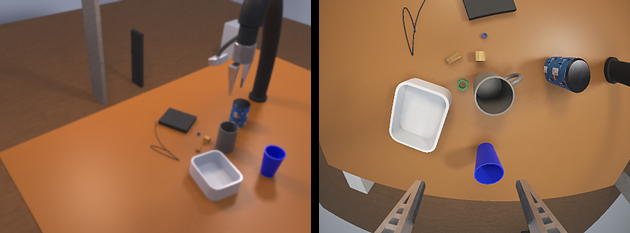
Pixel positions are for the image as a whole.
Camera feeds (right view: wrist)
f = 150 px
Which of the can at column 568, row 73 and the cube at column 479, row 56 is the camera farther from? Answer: cube
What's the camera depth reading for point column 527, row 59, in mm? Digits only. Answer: 342
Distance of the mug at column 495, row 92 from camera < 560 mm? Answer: yes
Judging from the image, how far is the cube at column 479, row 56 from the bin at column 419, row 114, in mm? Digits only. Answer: 218
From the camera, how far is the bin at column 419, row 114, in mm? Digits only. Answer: 386
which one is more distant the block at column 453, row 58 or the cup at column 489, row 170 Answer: cup
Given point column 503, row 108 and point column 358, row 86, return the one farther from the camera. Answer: point column 358, row 86
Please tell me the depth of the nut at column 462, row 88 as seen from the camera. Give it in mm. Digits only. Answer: 356
